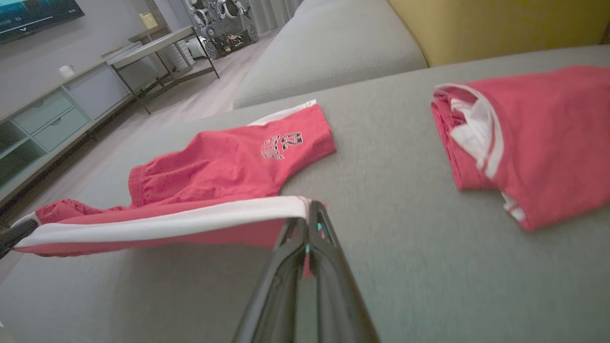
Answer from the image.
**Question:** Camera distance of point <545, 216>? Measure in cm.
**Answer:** 16.2

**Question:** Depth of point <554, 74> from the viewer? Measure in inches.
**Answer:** 9.3

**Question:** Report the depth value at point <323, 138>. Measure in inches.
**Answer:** 11.2

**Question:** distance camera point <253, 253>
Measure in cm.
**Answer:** 23.7

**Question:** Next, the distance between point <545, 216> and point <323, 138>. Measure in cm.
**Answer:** 21.1

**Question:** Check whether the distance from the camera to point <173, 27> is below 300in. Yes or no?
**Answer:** Yes.

